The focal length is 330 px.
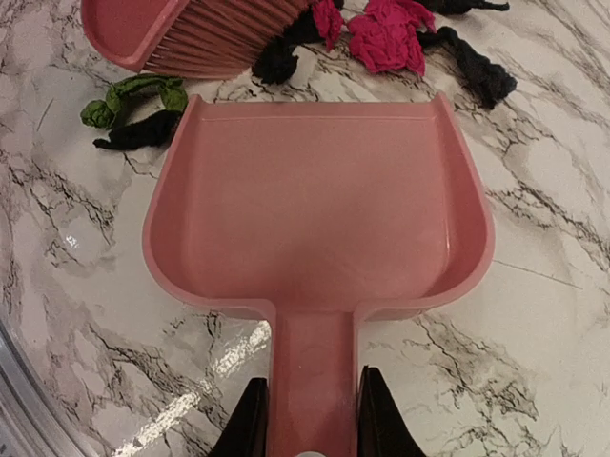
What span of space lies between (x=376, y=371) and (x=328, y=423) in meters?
0.021

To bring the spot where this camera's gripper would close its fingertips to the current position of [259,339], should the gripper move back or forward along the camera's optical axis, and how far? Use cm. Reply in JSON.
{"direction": "forward", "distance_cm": 6.5}

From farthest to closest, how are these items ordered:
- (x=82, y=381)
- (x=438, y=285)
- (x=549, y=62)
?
(x=549, y=62)
(x=82, y=381)
(x=438, y=285)

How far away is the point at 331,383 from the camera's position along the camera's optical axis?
90 millimetres

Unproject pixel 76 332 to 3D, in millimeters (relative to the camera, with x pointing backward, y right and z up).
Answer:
(-162, -134, -65)

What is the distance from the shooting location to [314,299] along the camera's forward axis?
0.138m

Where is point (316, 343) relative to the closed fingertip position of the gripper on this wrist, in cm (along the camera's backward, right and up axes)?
(-0.3, 0.5, 1.6)

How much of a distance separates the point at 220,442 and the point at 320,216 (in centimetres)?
10.7

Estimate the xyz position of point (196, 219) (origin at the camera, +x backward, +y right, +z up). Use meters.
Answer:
(-0.154, -0.048, 0.003)

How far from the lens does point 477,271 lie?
0.102 metres

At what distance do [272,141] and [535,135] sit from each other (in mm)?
170

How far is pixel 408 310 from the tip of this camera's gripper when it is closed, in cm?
4.4

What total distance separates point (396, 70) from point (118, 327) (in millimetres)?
224

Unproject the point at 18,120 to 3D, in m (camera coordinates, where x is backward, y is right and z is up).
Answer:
(-0.193, -0.230, 0.087)

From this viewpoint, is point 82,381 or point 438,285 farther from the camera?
point 82,381

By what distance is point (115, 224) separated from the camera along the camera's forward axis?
173mm

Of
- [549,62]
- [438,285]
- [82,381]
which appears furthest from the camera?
[549,62]

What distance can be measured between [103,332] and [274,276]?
11.2 centimetres

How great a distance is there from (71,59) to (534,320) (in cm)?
37.8

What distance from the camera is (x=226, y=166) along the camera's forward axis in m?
0.163

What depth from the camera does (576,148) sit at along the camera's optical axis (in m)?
0.169

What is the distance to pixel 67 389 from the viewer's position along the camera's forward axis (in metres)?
0.156

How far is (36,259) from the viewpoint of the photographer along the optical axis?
0.172 metres

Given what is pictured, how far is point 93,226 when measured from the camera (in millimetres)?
173

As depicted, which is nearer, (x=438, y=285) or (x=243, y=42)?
(x=438, y=285)

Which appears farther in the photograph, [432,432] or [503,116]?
[503,116]

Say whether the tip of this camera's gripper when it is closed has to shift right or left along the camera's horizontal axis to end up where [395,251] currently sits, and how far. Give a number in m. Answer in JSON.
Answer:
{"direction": "right", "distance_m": 0.043}
